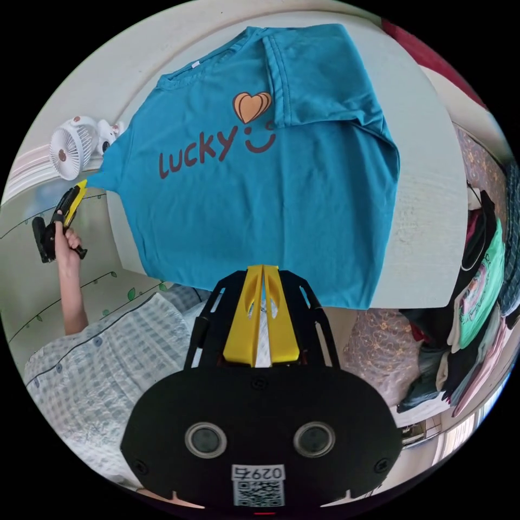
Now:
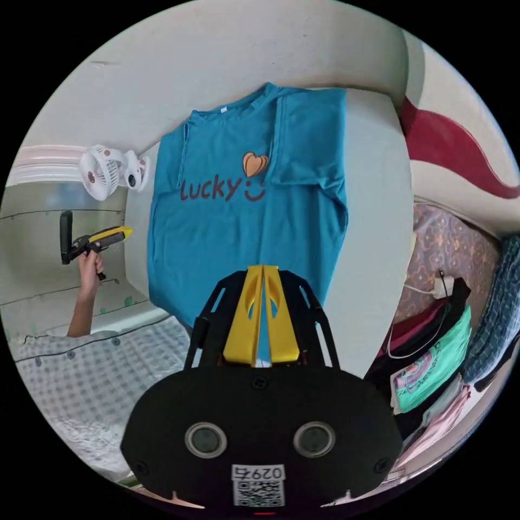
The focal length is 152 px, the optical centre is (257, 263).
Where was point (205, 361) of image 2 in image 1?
on the gripper
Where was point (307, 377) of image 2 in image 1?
on the gripper
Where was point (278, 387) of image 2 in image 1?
on the gripper
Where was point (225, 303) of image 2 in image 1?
on the gripper
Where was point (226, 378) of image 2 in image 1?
on the gripper
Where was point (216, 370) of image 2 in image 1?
on the gripper
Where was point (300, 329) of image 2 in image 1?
on the gripper
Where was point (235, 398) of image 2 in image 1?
on the gripper
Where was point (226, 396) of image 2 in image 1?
on the gripper
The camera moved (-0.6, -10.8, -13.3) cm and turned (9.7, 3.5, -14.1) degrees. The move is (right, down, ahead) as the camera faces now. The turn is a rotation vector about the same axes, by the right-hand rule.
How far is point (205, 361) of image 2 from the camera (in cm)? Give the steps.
In image 1: it moves with the camera, so can't triangulate
Depth by eye ≈ 5.6 cm
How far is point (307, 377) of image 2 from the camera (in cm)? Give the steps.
In image 1: it moves with the camera, so can't triangulate
Depth by eye ≈ 4.4 cm
